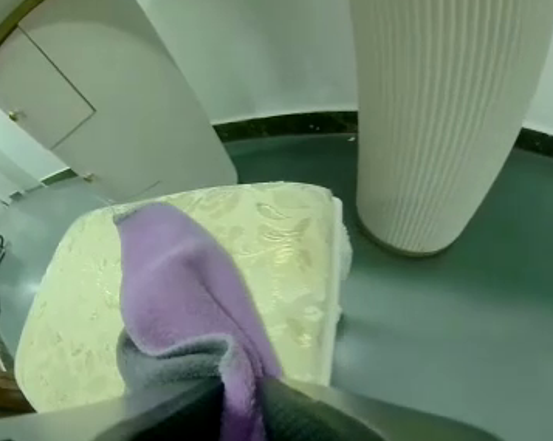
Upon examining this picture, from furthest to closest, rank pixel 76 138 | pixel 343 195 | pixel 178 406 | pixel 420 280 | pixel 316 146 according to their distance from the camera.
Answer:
1. pixel 316 146
2. pixel 343 195
3. pixel 420 280
4. pixel 76 138
5. pixel 178 406

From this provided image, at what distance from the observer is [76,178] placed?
4.916ft

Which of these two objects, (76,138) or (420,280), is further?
(420,280)

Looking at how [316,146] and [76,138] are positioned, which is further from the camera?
[316,146]

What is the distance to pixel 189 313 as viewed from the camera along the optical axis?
0.357 ft

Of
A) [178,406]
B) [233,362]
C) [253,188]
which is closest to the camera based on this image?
[178,406]

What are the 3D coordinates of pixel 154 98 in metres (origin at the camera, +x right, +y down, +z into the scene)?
(-0.253, -0.275, 0.447)

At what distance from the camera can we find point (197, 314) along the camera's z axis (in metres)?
0.109

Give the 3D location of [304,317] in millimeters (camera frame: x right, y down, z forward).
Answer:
(17, 55, 125)

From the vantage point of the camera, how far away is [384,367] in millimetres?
413

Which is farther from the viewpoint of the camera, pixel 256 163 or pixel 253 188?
pixel 256 163

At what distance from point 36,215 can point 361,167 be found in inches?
100.38

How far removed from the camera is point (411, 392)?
37.0 centimetres

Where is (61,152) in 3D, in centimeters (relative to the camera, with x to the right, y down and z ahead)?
(-47.6, -17.9, 40.1)

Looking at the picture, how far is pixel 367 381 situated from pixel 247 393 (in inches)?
18.24

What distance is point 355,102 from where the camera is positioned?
75.3cm

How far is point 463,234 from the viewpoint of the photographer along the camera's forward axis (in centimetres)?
54.0

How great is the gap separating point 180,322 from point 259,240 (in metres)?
0.071

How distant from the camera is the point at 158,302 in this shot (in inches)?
4.34

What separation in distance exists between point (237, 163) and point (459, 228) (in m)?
0.752

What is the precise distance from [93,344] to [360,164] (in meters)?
0.570

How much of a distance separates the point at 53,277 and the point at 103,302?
0.121m

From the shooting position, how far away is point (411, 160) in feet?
1.192
